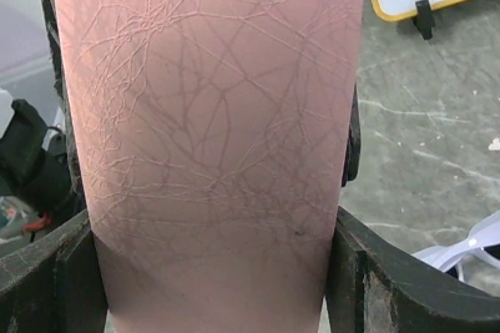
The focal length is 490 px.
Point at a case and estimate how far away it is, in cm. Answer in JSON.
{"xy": [207, 106], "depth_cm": 9.5}
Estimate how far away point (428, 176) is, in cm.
44.1
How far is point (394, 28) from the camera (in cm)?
55.6
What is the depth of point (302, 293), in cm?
12.2
